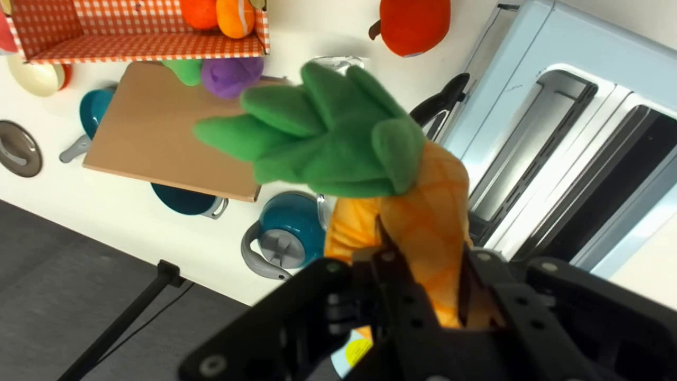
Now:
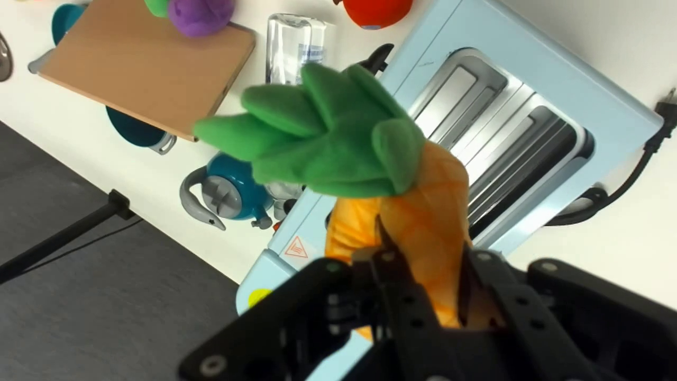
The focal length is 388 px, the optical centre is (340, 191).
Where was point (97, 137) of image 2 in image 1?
[137, 212]
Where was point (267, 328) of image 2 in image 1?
on the gripper
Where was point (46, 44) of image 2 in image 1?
[75, 132]
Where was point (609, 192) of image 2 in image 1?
out of view
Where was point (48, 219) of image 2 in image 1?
[88, 299]
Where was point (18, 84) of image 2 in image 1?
[50, 177]
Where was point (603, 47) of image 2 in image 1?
[654, 28]
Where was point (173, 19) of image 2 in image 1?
[208, 85]
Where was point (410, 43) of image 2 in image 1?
[495, 69]
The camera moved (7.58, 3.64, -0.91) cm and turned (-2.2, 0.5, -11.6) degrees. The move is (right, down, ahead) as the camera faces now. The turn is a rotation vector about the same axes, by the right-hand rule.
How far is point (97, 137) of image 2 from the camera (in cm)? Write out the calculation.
Same point in image 1: (137, 212)
Lens distortion: small
With the camera's turn undone = (137, 212) rotated by (2.2, -0.5, 11.6) degrees = (134, 155)
Shift in x = 134 - 97 = 37 px
Pixels from centre = 134 - 340 = -206 px
Depth = (focal length * move right - pixels from centre * move ahead) / shift = (388 * 7.58 - (-206) * (-0.91)) / 37 = (2941.04 - 187.46) / 37 = 2753.58 / 37 = 74.4 cm
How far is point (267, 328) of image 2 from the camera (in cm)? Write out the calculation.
Same point in image 1: it moves with the camera, so can't triangulate
Depth: about 9.4 cm
